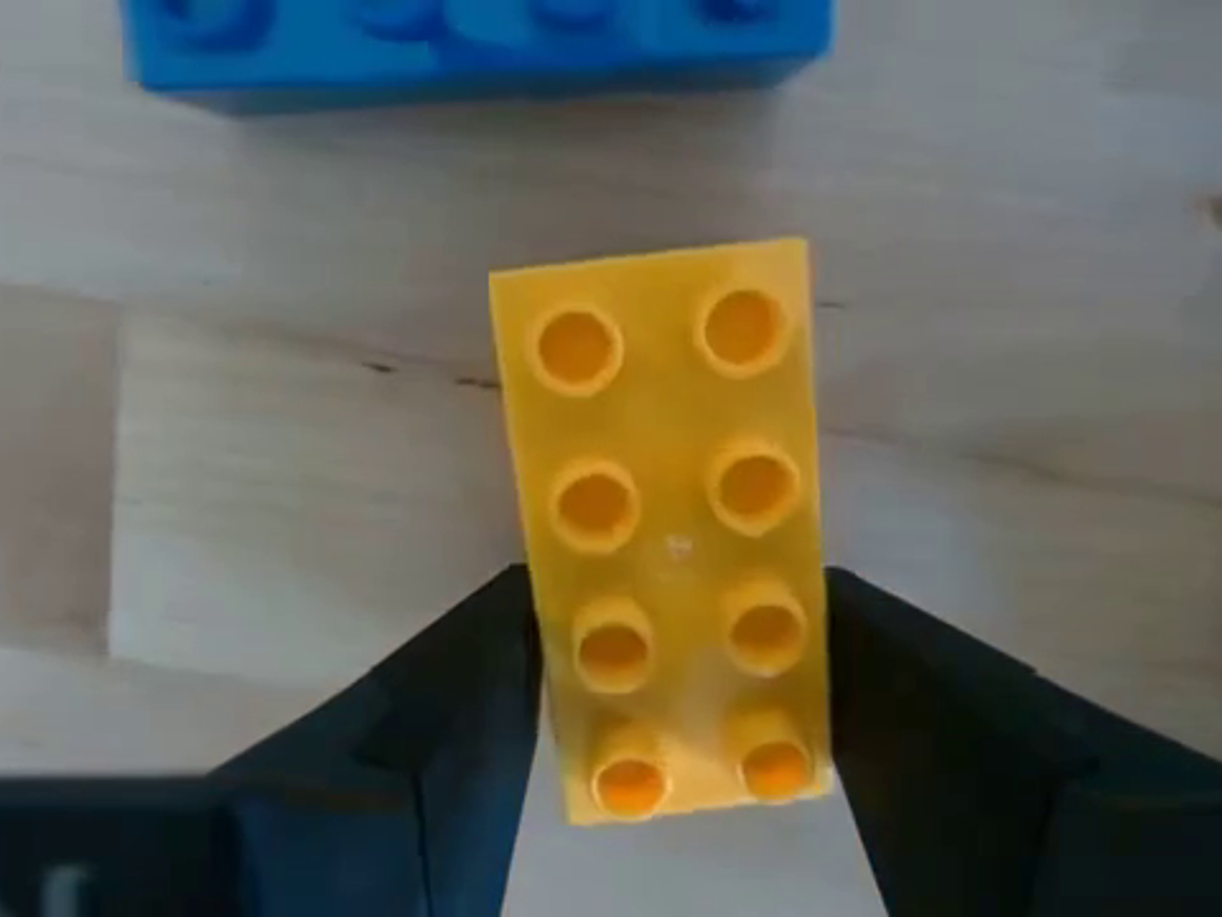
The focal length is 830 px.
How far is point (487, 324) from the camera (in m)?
0.099
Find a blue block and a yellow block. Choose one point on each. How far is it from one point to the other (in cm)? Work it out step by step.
Blue block: pixel (477, 39), depth ≈ 7.4 cm
Yellow block: pixel (673, 510), depth ≈ 8.4 cm
Difference in the image plane ≈ 4.7 cm
Depth difference = 8.4 − 7.4 = 1.0 cm
Distance = √(difference in the image plane² + depth difference²) = √(4.7² + 1.0²) = 4.8 cm
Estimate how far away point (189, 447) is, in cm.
10.1
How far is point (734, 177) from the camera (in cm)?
9.7
